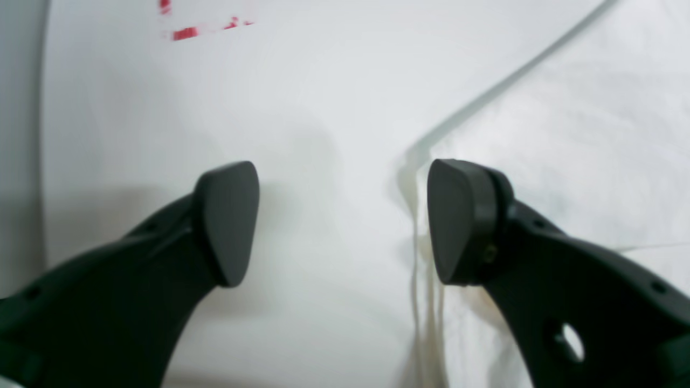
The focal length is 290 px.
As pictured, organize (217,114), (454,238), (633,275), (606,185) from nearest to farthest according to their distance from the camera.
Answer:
(633,275)
(454,238)
(606,185)
(217,114)

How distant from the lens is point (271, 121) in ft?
0.722

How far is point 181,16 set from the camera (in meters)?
0.246

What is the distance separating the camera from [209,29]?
239 mm

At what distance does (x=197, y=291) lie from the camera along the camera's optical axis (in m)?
0.081

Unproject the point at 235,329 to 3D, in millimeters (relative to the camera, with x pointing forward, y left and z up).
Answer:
(221, 87, -100)

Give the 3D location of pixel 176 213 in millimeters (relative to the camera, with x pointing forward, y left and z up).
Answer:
(78, 47, -4)

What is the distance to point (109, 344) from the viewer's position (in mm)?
57

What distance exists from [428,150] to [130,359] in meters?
0.176

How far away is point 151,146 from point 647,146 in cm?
34.8

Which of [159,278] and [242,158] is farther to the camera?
[242,158]

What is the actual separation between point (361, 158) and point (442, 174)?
0.112 metres

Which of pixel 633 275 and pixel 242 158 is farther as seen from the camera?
pixel 242 158

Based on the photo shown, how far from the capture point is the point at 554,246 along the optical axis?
0.063 m

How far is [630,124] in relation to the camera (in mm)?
166

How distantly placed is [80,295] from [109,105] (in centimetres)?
28.7

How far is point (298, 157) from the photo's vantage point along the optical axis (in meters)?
0.213
